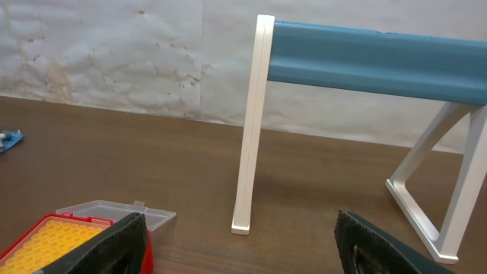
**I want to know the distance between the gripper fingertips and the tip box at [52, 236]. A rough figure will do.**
27 centimetres.

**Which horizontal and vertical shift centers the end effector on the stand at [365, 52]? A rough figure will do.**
Right 14 centimetres / up 2 centimetres.

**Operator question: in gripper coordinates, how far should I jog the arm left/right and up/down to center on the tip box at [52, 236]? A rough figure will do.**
Left 21 centimetres / down 14 centimetres.

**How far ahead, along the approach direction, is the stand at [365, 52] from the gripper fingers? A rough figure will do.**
24 centimetres.

